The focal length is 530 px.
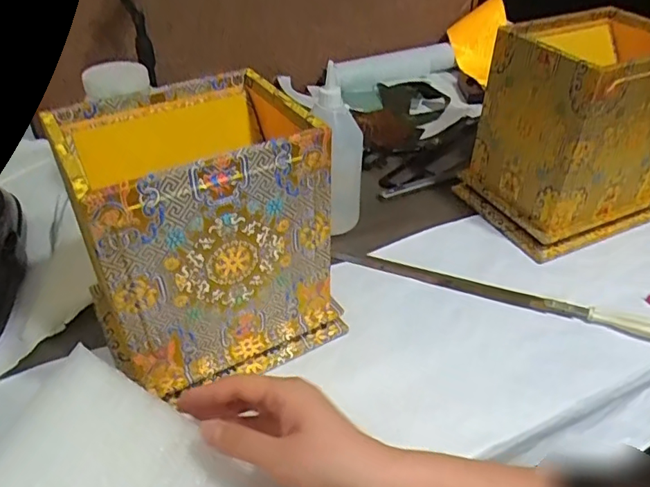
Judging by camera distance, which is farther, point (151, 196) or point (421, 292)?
point (421, 292)

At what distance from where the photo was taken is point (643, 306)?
1.833ft

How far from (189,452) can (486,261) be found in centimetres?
39.2

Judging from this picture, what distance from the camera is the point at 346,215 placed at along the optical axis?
0.65 meters

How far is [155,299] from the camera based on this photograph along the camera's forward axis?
1.296ft

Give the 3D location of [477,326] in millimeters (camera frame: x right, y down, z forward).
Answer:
(155, 85, 544)

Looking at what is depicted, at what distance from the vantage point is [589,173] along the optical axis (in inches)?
22.51

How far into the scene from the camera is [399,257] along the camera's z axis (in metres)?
0.62

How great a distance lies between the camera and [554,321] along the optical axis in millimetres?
543

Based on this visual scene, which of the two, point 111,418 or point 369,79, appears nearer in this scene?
point 111,418

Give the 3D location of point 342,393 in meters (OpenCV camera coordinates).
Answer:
(0.016, 0.141, 0.504)

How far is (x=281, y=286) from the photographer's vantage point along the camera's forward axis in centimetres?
46.1

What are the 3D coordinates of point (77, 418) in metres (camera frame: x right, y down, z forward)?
(-0.159, 0.112, 0.343)

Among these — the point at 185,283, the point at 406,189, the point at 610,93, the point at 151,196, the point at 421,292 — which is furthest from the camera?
the point at 406,189

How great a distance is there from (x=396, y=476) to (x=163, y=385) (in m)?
0.21

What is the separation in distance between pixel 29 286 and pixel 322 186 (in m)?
0.36

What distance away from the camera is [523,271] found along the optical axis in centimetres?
61.1

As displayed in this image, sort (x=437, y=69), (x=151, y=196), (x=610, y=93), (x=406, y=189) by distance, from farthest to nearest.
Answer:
1. (x=437, y=69)
2. (x=406, y=189)
3. (x=610, y=93)
4. (x=151, y=196)

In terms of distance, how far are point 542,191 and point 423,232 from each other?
13.9cm

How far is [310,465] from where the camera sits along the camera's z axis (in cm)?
34.2

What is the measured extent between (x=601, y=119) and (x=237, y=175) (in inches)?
14.52

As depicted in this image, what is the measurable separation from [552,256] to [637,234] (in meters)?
0.13

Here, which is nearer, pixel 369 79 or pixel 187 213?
pixel 187 213
